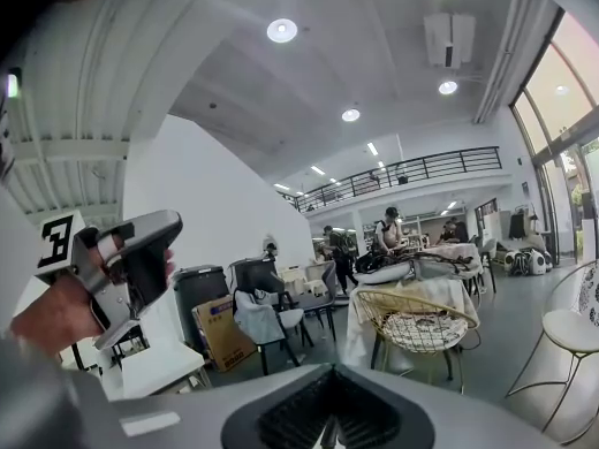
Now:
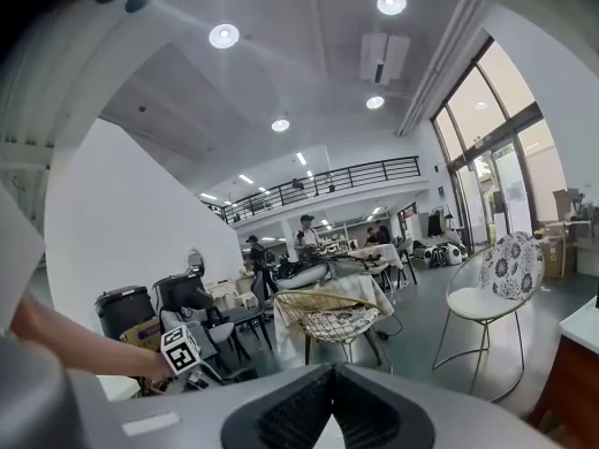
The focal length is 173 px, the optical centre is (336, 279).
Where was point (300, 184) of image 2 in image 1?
[372, 175]
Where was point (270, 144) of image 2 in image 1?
[340, 135]
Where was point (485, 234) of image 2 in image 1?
[572, 242]
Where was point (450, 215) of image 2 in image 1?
[536, 217]
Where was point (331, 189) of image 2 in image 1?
[404, 180]
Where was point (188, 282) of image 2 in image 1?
[262, 266]
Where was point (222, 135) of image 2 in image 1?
[294, 128]
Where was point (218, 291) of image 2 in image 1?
[288, 276]
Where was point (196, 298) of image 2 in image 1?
[269, 282]
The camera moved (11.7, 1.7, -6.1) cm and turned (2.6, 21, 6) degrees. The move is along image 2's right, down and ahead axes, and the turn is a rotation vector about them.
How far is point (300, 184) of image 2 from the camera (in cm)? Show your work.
Match in image 1: (372, 175)
Lens distortion: too large to triangulate
Estimated depth ≈ 539.7 cm
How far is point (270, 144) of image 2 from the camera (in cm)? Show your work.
Match in image 1: (340, 135)
Lens distortion: too large to triangulate
Estimated depth ≈ 468.4 cm
